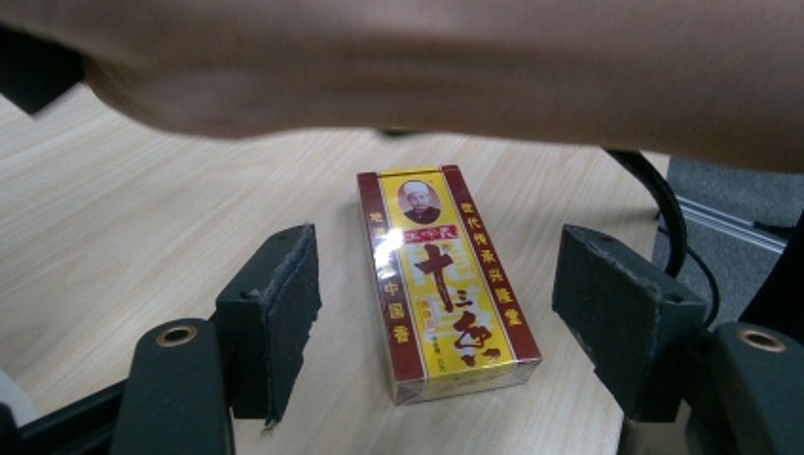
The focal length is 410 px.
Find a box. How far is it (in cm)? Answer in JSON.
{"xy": [461, 344], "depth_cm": 16.1}
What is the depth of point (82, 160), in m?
0.256
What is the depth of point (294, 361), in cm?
8.3
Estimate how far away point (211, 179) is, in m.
0.251
